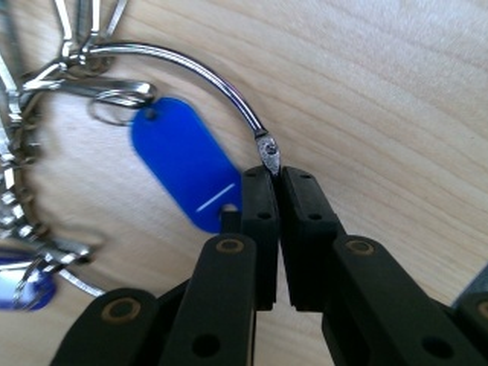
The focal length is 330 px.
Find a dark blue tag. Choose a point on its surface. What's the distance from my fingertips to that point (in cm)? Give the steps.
Where the fingertips would meet: at (273, 208), depth ≈ 11.2 cm
Dark blue tag: at (177, 148), depth ≈ 10.4 cm
Ahead = object depth - fingertip depth = 10.4 - 11.2 = -0.8 cm
Right of the fingertips ≈ -3.1 cm
Down from the fingertips ≈ -1.9 cm
Distance = √(ahead² + right² + down²) = √((-0.8)² + (-3.1)² + (-1.9)²) = 3.7 cm
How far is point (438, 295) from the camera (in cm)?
12.9
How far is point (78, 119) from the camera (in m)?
0.100
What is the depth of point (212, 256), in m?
0.069
